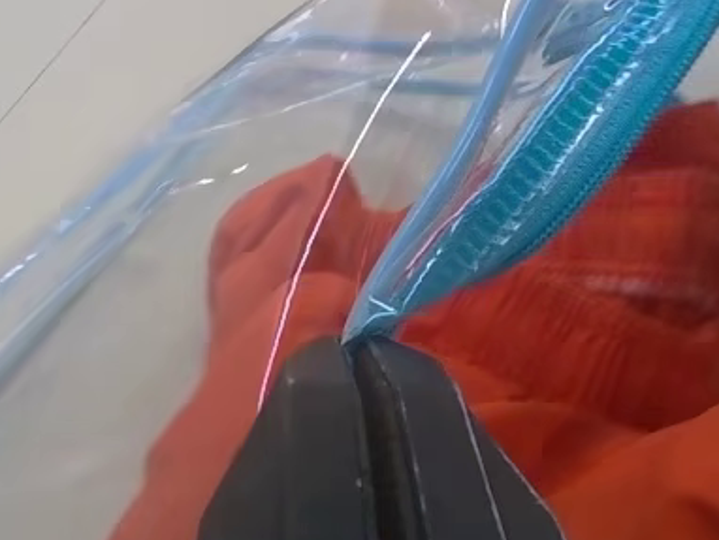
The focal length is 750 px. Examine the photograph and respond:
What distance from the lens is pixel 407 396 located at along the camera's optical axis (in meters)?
0.075

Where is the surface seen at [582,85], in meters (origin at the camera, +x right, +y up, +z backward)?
(0.028, 0.023, -0.098)

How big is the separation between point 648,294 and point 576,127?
0.087m

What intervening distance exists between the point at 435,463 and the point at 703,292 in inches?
4.98

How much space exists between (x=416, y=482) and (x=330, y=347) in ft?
0.085

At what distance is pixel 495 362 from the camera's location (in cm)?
16.2

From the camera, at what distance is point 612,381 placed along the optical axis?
158 millimetres

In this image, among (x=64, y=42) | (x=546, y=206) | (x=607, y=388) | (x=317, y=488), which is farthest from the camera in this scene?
(x=64, y=42)

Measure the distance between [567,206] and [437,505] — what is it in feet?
0.156

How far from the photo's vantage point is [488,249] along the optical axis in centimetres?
9.5

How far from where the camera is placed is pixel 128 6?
1.255ft

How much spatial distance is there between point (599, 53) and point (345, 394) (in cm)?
5.7

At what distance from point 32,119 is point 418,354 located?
28.7 cm

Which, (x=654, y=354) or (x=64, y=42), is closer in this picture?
(x=654, y=354)

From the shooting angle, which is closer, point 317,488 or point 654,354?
point 317,488

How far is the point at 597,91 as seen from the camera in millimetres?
96

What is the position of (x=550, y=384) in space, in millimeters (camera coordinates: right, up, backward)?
(40, -24, -158)

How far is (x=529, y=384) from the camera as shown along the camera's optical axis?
159mm

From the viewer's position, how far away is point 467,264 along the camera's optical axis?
0.095 m

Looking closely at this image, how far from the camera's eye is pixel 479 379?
0.160 metres

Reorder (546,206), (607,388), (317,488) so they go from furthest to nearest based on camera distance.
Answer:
(607,388), (546,206), (317,488)

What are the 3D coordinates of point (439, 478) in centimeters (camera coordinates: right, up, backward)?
(0.7, -1.8, -6.5)

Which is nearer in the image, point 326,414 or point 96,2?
point 326,414
